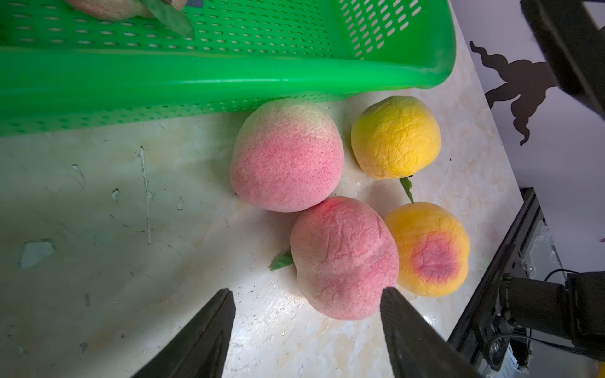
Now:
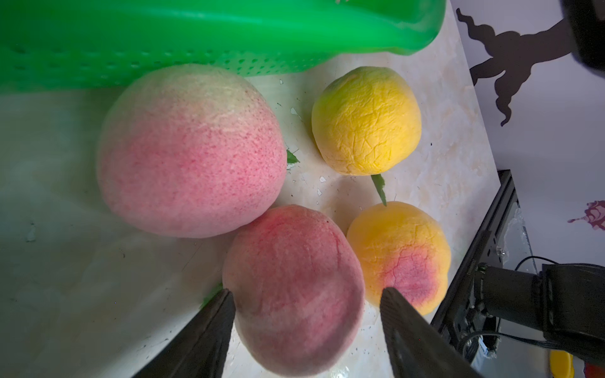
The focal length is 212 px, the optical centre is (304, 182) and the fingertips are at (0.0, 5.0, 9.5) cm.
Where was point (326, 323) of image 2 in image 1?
[373, 271]
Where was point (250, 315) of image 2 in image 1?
[318, 263]
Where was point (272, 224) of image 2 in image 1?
[331, 205]
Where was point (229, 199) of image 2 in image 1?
[315, 181]
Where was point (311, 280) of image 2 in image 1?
[362, 240]
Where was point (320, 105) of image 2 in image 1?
[360, 124]
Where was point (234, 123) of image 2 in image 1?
[322, 133]
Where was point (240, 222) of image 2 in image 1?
[316, 200]
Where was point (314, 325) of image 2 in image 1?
[364, 271]
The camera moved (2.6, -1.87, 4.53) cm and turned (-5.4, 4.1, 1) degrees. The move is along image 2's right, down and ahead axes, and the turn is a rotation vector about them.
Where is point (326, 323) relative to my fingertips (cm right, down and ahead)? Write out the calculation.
Same point in image 1: (373, 271)
Lens distortion: small
Without the rotation = (373, 271) rotated by (5.4, -4.1, -1) degrees = (356, 246)
Shift in y = 246 − 323 = -77 px
Pixels from centre = 246 − 182 = 64 px
Depth = (focal length × move down − pixels from centre × move ahead) ÷ shift = (212 × (-1.87) − 64 × 4.53) ÷ (-77) = (-396.44 − 289.92) ÷ (-77) = -686.36 ÷ (-77) = 8.9 cm
Right of the camera ≈ 0.9 cm
Down from the camera ≈ 5.6 cm
From the fingertips = (right, down, depth) − fingertips = (0.9, 5.6, 8.9) − (0.0, 5.0, 9.5) = (0.9, 0.6, -0.6) cm
Is that point where the fingertips would close? yes
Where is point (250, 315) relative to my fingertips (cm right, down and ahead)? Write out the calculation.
Same point in image 1: (318, 263)
Lens distortion: small
Without the rotation = (318, 263) rotated by (5.4, -4.1, -1) degrees = (304, 241)
Shift in y = 241 − 315 = -74 px
Pixels from centre = 241 − 182 = 59 px
Depth = (focal length × move down − pixels from centre × move ahead) ÷ shift = (212 × (-1.87) − 59 × 4.53) ÷ (-74) = (-396.44 − 267.27) ÷ (-74) = -663.71 ÷ (-74) = 9.0 cm
Right of the camera ≈ -2.3 cm
Down from the camera ≈ 5.3 cm
From the fingertips = (right, down, depth) − fingertips = (-2.3, 5.3, 9.0) − (0.0, 5.0, 9.5) = (-2.3, 0.3, -0.5) cm
Is that point where the fingertips would close? maybe
